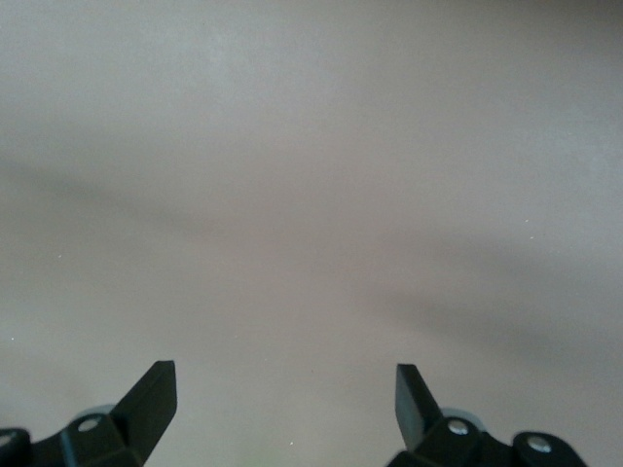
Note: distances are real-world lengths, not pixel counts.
The Euclidean distance from the spot at pixel column 452, row 131 to the spot at pixel column 475, row 318 measures 25cm.
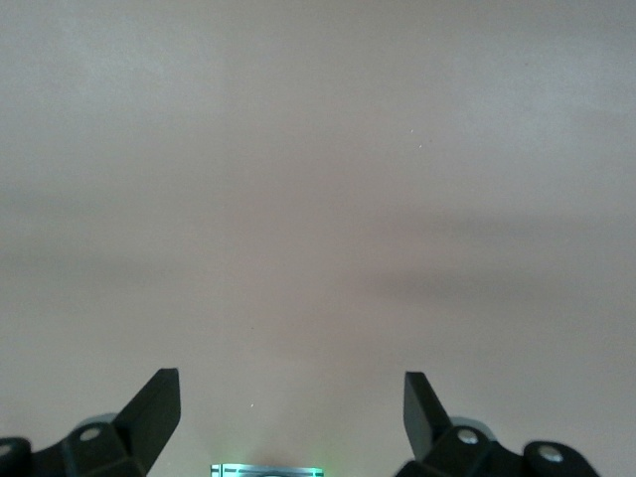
The Euclidean distance from the spot at pixel column 39, row 99 to the spot at pixel column 476, row 414 measures 78cm.
